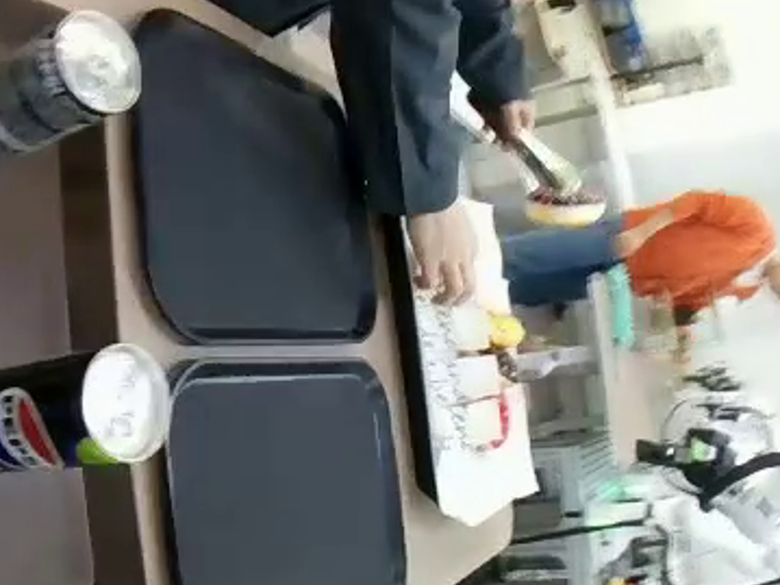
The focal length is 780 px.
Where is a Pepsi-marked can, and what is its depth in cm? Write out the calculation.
Location: (94, 407)
Edges: (50, 360), (61, 466)
Size in pixels = √((61 - 50)² + (466 - 360)²) = 107 px
Physical size ≈ 4.6 cm
Depth = focal length · physical size / size in pixels = 780 · 4.6 / 107 = 33.5 cm
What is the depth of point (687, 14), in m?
4.457
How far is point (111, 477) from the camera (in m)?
0.459
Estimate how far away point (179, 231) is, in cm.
55.4
